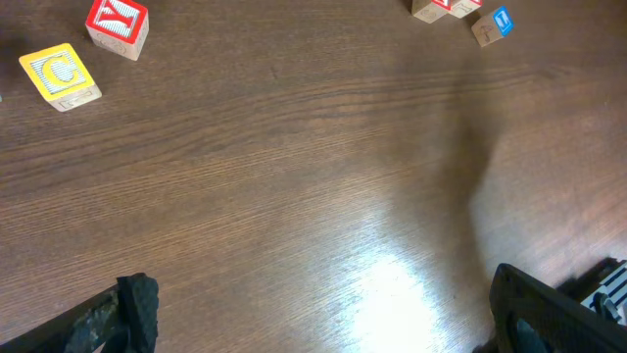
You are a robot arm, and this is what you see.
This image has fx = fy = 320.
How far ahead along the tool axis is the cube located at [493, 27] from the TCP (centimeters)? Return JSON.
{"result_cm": 36.8}
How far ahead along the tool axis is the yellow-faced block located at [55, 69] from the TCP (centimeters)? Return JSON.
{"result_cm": 14.1}
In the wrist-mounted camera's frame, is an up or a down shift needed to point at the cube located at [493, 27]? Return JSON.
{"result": "up"}
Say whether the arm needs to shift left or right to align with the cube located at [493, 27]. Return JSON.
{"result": "right"}
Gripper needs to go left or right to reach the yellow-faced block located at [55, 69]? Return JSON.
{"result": "left"}
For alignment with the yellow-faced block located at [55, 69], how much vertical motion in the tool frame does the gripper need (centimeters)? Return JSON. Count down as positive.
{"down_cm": -4.5}
